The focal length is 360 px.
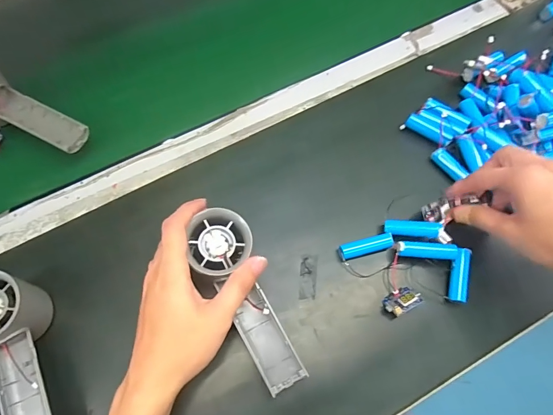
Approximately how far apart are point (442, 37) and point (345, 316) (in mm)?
367

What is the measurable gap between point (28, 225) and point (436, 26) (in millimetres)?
521

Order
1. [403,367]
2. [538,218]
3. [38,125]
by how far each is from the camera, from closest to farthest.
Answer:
[538,218] → [403,367] → [38,125]

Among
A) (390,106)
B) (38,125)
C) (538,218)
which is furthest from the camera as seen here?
(390,106)

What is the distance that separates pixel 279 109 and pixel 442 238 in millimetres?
224

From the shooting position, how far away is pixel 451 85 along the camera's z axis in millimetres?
446

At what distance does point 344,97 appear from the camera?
16.56 inches

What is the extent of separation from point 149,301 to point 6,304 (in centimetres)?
12.2

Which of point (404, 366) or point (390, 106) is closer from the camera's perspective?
point (404, 366)

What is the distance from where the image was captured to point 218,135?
15.83 inches

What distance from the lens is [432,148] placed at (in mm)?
401

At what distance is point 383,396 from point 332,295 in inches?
3.80

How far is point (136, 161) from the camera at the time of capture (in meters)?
0.381

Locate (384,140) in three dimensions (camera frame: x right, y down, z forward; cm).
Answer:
(11.8, -7.0, 41.6)

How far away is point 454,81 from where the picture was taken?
0.449 metres

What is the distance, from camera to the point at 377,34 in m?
0.702

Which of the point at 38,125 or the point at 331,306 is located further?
the point at 38,125

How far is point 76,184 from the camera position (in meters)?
0.372

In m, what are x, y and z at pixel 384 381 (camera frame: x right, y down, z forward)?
(0.095, 0.155, 0.308)

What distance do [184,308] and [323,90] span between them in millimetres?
309

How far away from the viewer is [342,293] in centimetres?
33.5

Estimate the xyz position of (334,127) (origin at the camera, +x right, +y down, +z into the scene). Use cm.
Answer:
(6.4, -8.7, 42.3)

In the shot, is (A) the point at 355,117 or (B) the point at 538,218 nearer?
(B) the point at 538,218
